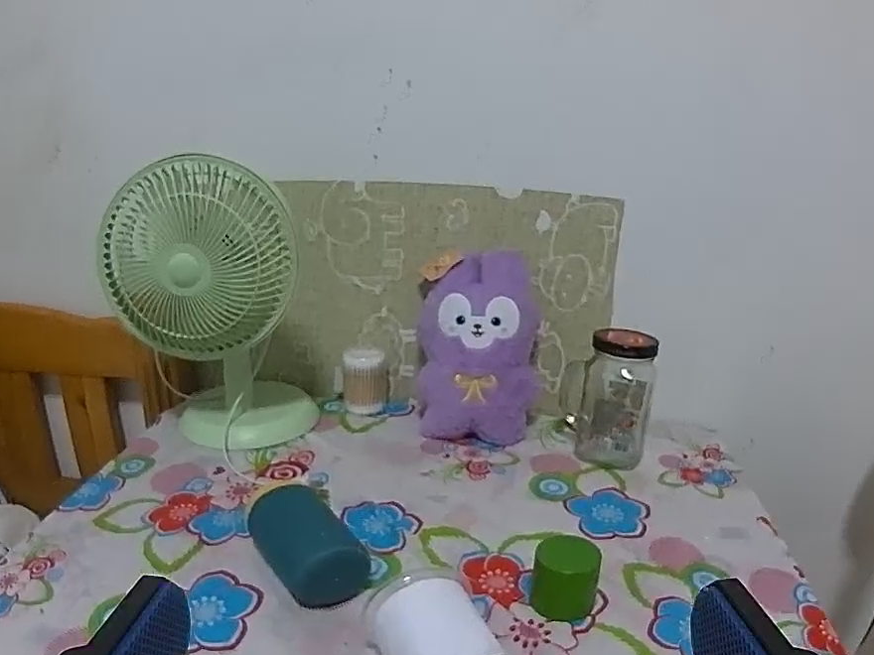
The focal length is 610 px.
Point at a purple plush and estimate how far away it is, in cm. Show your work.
Location: (480, 319)
Edge pixels: (478, 255), (478, 437)
Size in the image = 437 - 255 = 182 px
True size: about 21.4 cm
Depth = focal length * true size / size in the image = 610 * 21.4 / 182 = 71.7 cm
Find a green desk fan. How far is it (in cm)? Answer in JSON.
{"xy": [193, 242], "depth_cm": 54.3}
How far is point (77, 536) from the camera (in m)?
0.486
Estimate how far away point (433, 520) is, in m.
0.555
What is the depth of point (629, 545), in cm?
52.2
